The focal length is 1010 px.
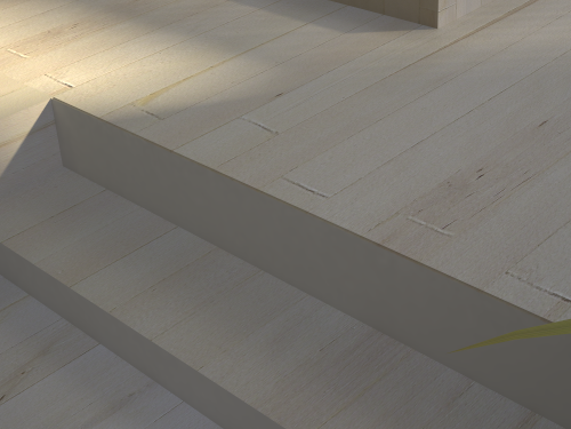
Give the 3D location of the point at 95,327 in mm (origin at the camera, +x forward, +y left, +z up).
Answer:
(1872, 352, -209)

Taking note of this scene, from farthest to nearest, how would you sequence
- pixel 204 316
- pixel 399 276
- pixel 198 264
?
pixel 198 264
pixel 204 316
pixel 399 276

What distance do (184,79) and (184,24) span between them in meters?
0.34

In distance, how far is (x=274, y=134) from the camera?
1.99m

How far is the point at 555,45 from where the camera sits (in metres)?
2.29

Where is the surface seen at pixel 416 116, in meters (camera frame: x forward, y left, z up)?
(2.03, -0.26, 0.20)

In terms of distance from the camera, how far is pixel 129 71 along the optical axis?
2.29 meters

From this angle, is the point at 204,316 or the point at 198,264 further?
the point at 198,264

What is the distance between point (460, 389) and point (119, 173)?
883 millimetres

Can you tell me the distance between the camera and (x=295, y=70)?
225 centimetres

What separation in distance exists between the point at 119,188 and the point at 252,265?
0.40m

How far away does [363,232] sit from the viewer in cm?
168

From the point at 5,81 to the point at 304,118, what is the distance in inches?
28.8

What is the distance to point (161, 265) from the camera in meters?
1.93

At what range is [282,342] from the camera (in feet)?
5.63

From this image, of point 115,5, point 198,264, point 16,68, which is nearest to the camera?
point 198,264

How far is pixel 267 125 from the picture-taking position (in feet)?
6.65

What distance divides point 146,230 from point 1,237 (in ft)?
0.98

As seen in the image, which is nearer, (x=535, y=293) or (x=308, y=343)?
(x=535, y=293)

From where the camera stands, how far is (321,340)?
172 cm

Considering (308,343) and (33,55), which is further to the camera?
(33,55)

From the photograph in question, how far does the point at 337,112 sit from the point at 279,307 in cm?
47

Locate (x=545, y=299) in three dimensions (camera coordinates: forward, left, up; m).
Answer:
(1.51, -0.38, -0.12)
